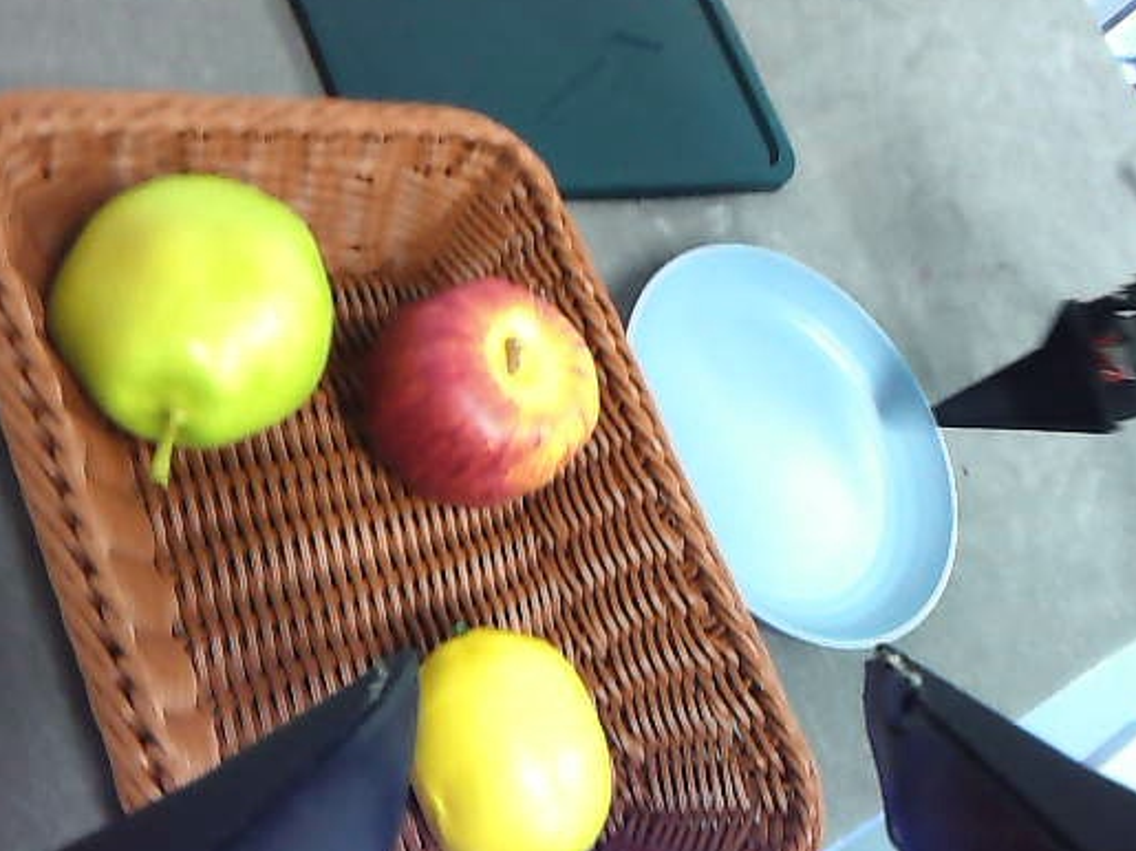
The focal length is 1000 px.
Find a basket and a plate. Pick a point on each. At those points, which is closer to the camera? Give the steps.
Basket: at (54, 459), depth: about 24.3 cm
Plate: at (792, 446), depth: about 48.9 cm
Depths: 24.3 < 48.9
Answer: basket
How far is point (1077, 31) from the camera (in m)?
0.908
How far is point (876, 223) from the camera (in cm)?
60.8
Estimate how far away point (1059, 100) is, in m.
0.828
